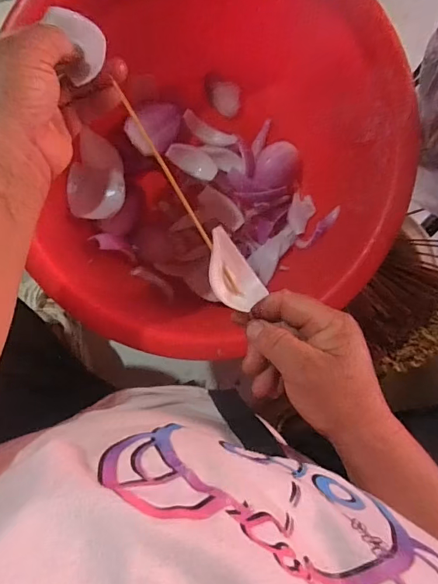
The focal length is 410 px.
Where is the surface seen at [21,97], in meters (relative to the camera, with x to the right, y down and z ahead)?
(-0.120, -0.118, 0.249)

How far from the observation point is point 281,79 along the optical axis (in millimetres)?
423

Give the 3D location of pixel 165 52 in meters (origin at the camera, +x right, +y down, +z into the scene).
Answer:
(-0.054, -0.240, 0.412)

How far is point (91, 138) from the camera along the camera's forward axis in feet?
1.399

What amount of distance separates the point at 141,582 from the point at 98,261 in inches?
13.31

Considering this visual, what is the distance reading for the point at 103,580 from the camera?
0.120 m

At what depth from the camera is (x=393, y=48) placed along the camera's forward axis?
33.9cm

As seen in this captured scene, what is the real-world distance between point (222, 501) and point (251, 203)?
0.358 m

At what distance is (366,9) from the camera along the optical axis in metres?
0.338

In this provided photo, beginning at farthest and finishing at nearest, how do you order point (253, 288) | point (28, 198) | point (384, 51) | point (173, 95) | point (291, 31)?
1. point (173, 95)
2. point (291, 31)
3. point (384, 51)
4. point (253, 288)
5. point (28, 198)

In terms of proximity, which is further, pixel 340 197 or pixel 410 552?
pixel 340 197

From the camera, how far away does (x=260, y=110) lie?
0.456 m

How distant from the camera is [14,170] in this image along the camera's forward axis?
0.253 metres

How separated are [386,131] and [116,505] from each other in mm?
362

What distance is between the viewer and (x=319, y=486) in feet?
0.678

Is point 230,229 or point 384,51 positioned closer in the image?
point 384,51

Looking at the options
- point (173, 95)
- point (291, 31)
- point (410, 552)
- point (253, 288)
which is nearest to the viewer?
point (410, 552)

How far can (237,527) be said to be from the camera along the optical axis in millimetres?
141

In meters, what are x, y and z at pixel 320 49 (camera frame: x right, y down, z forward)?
(0.094, -0.225, 0.381)

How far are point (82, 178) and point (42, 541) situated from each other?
366 mm

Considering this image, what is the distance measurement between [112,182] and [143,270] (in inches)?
3.84

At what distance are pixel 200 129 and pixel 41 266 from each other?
223mm

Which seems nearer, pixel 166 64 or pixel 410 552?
pixel 410 552
